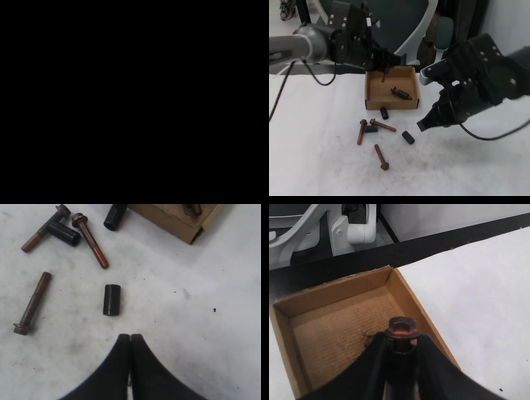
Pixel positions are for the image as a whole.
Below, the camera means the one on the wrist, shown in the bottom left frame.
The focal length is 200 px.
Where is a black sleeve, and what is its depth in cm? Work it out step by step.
Location: (111, 299)
Endpoints: (110, 316), (113, 284)
Size in pixels = √((113 - 110)² + (316 - 284)²) = 32 px
Actual size ≈ 3.2 cm
Depth = focal length × actual size / size in pixels = 200 × 3.2 / 32 = 20.0 cm
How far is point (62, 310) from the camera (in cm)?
21.8
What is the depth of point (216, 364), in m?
0.20
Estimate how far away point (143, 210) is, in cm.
22.6
